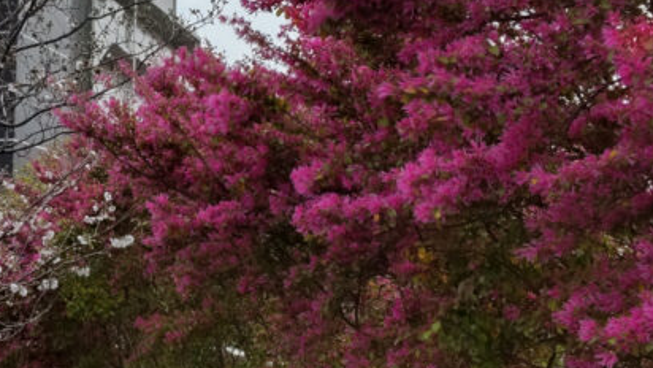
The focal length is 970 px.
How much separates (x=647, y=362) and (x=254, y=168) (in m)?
2.06

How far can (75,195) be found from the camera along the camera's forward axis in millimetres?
7343

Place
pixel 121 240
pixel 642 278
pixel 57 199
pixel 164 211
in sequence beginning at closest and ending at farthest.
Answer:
pixel 642 278 → pixel 164 211 → pixel 121 240 → pixel 57 199

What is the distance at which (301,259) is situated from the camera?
5.10m

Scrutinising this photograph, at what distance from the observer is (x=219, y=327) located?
247 inches

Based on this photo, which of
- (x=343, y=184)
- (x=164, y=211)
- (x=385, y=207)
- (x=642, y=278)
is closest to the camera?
(x=642, y=278)

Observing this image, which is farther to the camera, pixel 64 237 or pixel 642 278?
pixel 64 237

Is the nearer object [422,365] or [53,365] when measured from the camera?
[422,365]

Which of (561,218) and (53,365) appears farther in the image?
(53,365)

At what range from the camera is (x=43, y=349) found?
26.7ft

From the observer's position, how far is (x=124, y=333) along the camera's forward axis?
7.87 meters

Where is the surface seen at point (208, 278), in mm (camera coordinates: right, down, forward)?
(-653, 519, 5357)

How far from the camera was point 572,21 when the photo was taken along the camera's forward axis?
10.4ft

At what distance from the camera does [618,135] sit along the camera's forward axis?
3.29 meters

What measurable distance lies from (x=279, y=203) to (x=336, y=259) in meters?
0.60

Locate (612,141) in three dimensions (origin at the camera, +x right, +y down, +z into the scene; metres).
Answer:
(0.94, -0.15, 3.48)

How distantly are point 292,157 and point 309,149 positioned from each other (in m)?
0.27

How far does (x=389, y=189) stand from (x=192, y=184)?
1.74m

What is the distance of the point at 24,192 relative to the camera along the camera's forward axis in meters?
8.36

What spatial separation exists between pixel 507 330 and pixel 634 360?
465 mm

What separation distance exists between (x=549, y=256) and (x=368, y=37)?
116 centimetres

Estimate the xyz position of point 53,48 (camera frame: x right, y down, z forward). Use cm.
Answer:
(-261, -130, 901)

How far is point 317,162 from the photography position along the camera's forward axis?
13.7 feet
